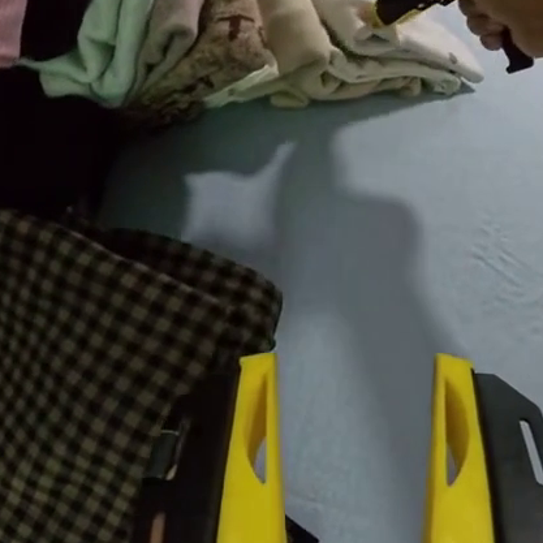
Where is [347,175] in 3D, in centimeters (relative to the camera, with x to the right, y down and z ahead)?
(8.5, -11.5, 42.8)

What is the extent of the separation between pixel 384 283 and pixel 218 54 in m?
0.267

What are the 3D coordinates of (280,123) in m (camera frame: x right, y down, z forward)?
(0.006, -0.196, 0.479)

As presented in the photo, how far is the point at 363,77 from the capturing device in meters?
0.459

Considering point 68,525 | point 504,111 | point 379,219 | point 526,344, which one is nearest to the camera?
point 68,525

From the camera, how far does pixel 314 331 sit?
0.332 m

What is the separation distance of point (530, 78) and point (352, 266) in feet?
1.978

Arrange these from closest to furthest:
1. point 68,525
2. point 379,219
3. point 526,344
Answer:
point 68,525, point 526,344, point 379,219

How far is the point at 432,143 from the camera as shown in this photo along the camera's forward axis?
0.456m

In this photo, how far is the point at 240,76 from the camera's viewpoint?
0.358 m

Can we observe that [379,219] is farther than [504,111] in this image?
No

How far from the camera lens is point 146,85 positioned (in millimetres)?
367

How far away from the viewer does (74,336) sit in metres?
0.250

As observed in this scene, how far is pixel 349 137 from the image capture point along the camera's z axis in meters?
0.461

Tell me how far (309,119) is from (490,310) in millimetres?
333

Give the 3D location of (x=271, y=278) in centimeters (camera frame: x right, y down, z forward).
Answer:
(0.0, 0.6, 36.3)

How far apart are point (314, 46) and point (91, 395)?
39.1 centimetres

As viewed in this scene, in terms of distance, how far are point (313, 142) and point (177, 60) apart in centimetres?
19.8

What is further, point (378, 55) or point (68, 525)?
point (378, 55)

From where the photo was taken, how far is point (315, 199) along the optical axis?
0.410 metres

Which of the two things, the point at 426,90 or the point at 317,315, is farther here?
the point at 426,90

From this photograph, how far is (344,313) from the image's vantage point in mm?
340

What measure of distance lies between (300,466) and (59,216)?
0.916ft
